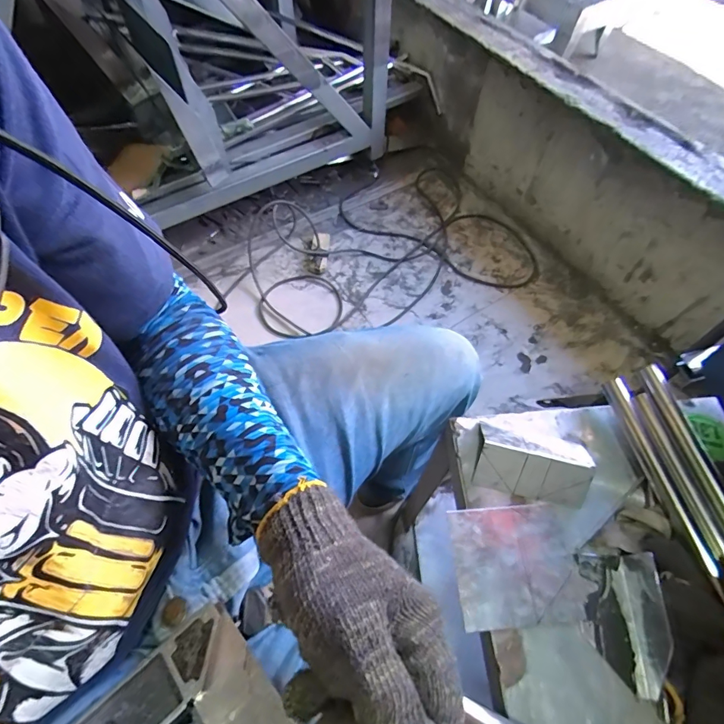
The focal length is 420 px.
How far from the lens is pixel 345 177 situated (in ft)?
4.403

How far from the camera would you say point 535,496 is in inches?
15.05

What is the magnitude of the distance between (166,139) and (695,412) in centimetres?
129.7

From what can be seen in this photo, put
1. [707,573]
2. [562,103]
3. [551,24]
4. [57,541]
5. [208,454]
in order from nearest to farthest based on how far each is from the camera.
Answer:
[57,541] < [208,454] < [707,573] < [562,103] < [551,24]

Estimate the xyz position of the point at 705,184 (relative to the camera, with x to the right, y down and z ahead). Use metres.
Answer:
(0.689, -0.356, 0.824)

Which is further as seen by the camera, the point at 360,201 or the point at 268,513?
the point at 360,201

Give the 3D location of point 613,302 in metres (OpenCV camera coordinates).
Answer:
(0.684, -0.161, 1.123)

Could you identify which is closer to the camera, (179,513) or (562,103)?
(179,513)

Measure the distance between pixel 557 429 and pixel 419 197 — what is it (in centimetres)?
104.3

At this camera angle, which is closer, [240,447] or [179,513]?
[240,447]

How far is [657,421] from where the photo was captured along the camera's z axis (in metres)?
0.386

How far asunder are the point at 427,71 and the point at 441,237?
46.5 centimetres

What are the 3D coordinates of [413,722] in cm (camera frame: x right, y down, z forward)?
(2.4, 16.7, 19.2)

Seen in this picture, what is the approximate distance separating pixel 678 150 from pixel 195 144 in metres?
1.036

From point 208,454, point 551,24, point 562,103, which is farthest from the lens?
point 551,24

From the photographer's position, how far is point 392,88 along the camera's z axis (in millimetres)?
1165

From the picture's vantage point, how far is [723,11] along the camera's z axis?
1331 mm

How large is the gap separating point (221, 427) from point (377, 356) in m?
0.209

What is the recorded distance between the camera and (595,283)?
1134 mm

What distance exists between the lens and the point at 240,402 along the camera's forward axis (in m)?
0.302

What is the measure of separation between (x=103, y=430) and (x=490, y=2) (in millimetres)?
1388

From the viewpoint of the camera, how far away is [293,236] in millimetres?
1254

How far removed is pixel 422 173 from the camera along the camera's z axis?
4.338ft
